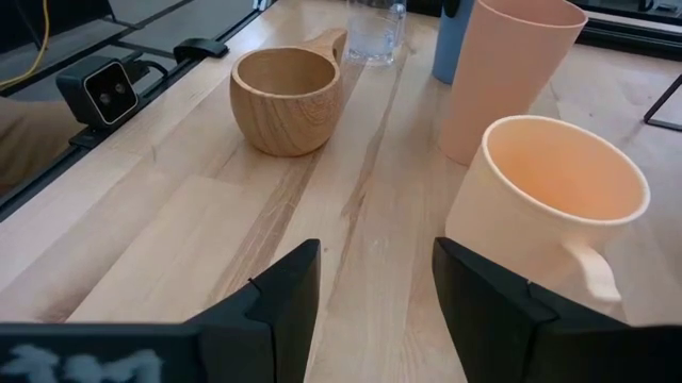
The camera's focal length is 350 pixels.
[request] Reading the photo row by row from the bottom, which of the handle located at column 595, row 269 or the cup would you reach first?
[reply] The handle
[request] Suppose the picture is drawn on a screen starting at its bottom row. Which shows up first, the handle or the cup?
[reply] The handle
[request] Suppose the cup moved straight down the image without any sideways drift. Would it end up in the right half of the frame?
[reply] Yes
[request] Which of right or left would make the claim 'the handle isn't on the gripper's ___' the truth, judging by the camera view?
[reply] Left
